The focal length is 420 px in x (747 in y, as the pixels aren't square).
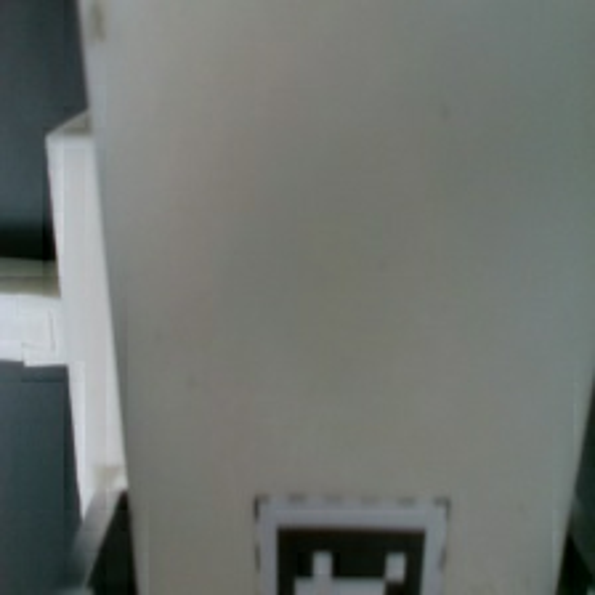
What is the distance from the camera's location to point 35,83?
0.702 ft

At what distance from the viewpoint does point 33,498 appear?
25.6cm

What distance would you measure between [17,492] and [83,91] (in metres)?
0.146

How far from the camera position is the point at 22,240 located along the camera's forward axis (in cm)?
22.9

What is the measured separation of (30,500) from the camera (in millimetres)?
257

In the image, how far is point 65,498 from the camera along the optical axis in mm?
256

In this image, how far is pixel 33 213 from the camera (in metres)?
0.226

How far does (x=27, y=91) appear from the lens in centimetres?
21.4

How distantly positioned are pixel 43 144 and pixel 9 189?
0.083 ft

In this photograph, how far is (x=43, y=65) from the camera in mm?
212

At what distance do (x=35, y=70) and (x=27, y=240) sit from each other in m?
0.052

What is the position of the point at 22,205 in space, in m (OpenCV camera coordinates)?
(-0.150, -0.026, 0.226)

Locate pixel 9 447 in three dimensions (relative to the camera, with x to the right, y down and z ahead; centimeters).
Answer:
(-17.4, 5.2, 24.9)

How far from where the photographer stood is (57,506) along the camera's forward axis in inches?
10.14

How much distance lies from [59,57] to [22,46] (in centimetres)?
1.9

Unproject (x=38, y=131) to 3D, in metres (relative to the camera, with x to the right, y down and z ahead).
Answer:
(-0.137, -0.047, 0.218)
